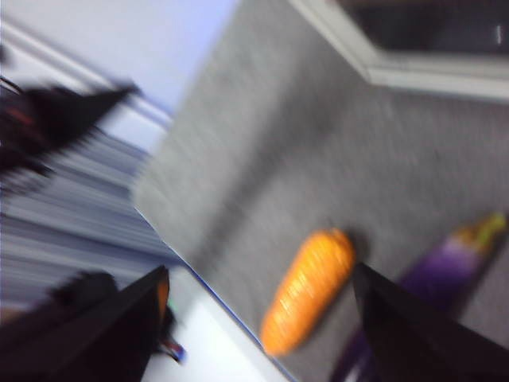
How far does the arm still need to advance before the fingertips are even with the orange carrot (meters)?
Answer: Estimated 0.168 m.
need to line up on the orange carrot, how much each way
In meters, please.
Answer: Move 0.041 m right and 0.133 m down to align with the orange carrot.
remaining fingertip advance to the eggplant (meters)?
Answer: Still 0.143 m.
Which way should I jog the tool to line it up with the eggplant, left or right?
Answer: The eggplant? right.
